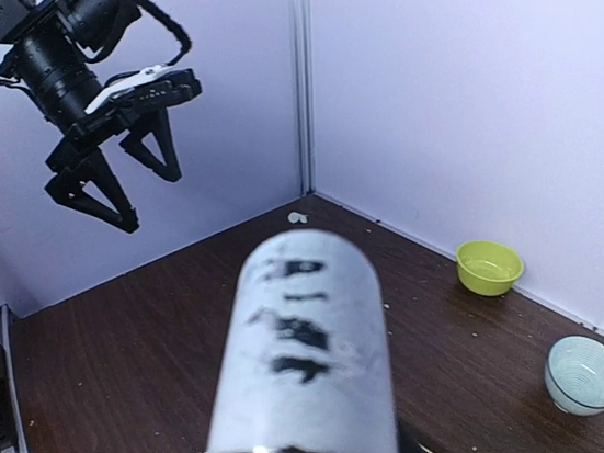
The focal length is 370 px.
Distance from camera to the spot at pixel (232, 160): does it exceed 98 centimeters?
no
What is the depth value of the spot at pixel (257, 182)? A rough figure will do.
82 centimeters
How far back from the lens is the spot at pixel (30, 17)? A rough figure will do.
22 centimeters
